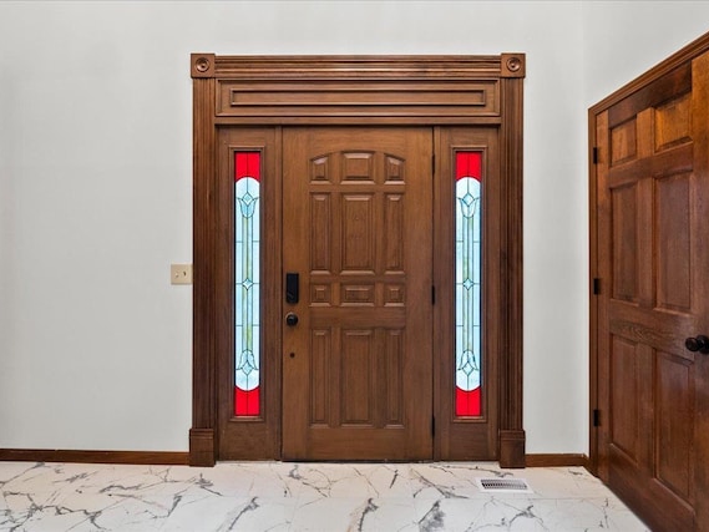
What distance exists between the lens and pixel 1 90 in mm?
2818

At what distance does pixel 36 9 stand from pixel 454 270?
9.18 feet

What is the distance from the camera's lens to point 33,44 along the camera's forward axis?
9.25 ft

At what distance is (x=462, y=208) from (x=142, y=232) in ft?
5.97

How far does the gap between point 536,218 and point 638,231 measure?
0.60 m

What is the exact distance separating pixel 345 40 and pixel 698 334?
224 cm

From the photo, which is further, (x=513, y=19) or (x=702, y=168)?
(x=513, y=19)

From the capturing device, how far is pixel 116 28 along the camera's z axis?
9.20ft

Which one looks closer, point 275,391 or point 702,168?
point 702,168

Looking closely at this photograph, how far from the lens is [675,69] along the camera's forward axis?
196cm

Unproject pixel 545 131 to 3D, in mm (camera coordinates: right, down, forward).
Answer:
(1068, -753, 2775)

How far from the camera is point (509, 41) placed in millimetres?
2783

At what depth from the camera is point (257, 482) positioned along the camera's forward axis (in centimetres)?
257

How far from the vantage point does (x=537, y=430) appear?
9.11 feet

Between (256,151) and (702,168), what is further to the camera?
(256,151)

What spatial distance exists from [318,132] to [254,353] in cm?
131

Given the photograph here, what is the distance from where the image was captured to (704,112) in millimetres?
1782

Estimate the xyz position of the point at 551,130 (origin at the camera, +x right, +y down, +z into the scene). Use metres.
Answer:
(1.10, -0.76, 2.77)

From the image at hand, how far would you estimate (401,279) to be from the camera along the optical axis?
2.81 meters

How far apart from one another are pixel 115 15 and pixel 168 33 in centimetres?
32

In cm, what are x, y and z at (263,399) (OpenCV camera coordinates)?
(-52, 76, 282)
